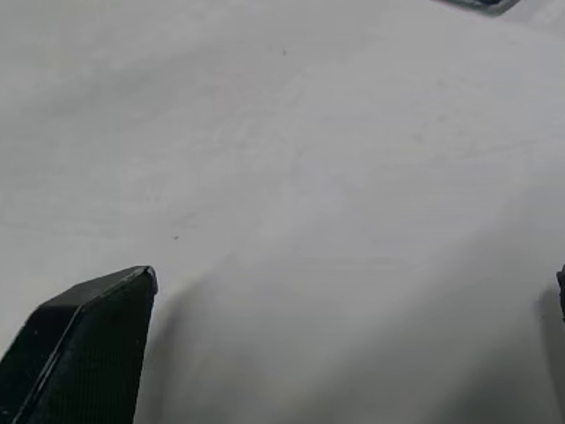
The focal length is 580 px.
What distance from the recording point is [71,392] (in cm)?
6.9

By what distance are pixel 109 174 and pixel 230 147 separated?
31 mm

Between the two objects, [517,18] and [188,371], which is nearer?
[188,371]

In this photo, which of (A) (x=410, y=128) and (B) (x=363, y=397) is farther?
(A) (x=410, y=128)

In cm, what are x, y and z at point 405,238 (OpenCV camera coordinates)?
(2.6, 0.6, 12.1)

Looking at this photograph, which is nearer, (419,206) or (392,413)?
(392,413)

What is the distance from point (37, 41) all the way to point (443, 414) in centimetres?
16.8

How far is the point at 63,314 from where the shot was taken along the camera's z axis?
0.07 m

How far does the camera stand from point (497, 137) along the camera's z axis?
0.14m

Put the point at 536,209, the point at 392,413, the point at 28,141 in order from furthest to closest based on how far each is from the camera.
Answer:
the point at 28,141 > the point at 536,209 > the point at 392,413

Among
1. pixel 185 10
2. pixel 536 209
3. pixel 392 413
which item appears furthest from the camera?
pixel 185 10

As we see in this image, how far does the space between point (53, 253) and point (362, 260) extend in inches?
2.64

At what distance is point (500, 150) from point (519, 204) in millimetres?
18

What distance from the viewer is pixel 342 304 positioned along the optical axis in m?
0.11

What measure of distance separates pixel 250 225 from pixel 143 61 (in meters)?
0.08

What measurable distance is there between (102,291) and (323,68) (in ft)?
0.36

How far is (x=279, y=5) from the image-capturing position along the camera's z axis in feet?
0.66

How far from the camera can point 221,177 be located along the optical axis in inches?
5.49

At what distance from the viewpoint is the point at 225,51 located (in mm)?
181

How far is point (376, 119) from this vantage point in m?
0.15

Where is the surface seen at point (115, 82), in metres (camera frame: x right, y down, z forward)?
(-0.050, -0.039, 0.173)

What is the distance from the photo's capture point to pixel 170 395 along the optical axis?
3.98 inches

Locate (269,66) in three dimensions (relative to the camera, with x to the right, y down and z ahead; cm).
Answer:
(-0.4, -4.4, 17.4)
